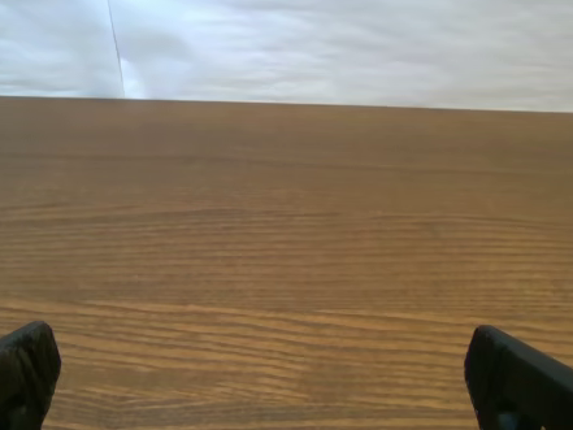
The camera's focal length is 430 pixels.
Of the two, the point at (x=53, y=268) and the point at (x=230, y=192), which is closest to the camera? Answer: point at (x=53, y=268)
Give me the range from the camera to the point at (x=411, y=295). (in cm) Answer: 33.2
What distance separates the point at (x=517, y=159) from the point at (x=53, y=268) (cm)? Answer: 50.4
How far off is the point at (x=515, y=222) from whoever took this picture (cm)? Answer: 41.3
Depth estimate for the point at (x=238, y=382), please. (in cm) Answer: 26.5
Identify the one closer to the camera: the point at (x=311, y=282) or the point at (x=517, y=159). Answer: point at (x=311, y=282)
